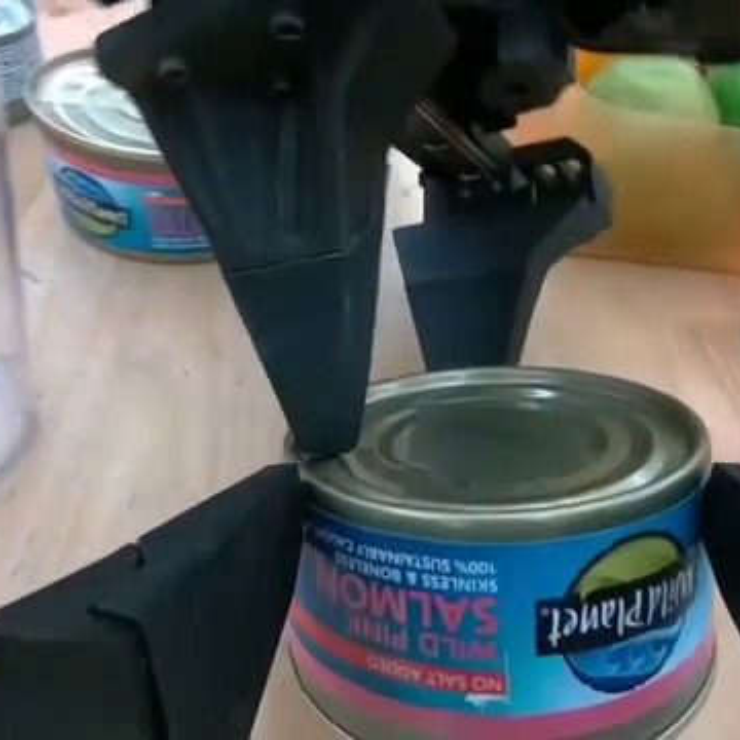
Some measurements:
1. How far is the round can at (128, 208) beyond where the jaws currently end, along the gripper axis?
approximately 0.125 m
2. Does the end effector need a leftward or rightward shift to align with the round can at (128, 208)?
left
